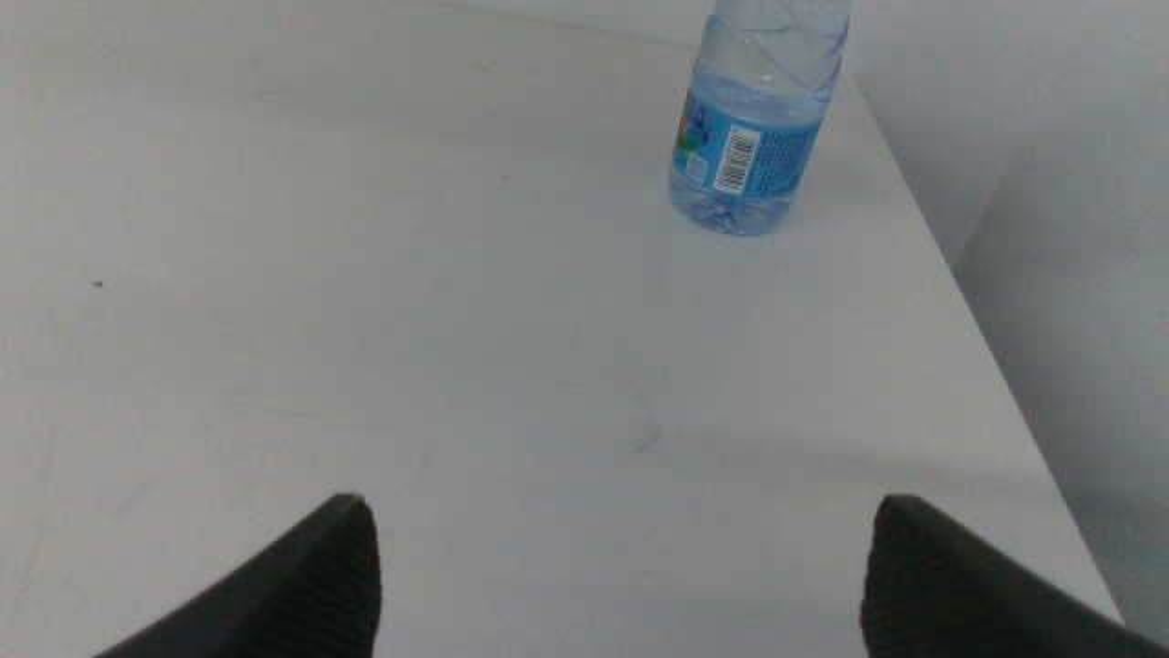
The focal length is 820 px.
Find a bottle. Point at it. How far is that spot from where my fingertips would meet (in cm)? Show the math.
Where the fingertips would meet: pixel (623, 556), depth ≈ 11.9 cm
Bottle: pixel (773, 39), depth ≈ 37.2 cm
Ahead = object depth - fingertip depth = 37.2 - 11.9 = 25.3 cm
Right of the fingertips ≈ 8.3 cm
Down from the fingertips ≈ -16.4 cm
Total distance = √(ahead² + right² + down²) = √(25.3² + 8.3² + (-16.4)²) = 31.3 cm
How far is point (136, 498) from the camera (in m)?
0.24
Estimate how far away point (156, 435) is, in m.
0.26
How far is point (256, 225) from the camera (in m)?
0.36
